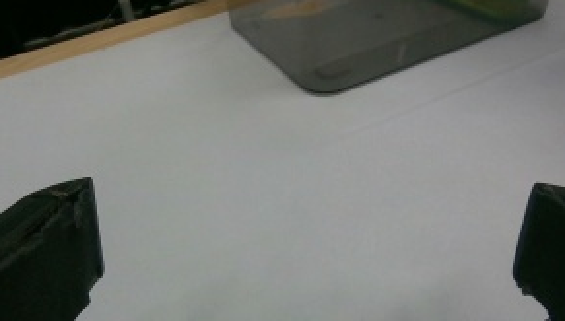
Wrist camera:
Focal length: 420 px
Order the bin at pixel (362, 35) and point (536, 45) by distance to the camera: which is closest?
bin at pixel (362, 35)
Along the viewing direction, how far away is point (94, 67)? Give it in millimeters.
356
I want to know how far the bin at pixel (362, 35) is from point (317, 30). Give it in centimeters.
3.1
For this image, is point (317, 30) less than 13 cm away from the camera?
no
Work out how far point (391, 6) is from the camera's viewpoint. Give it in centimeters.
27.2
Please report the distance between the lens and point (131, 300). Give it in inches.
7.2
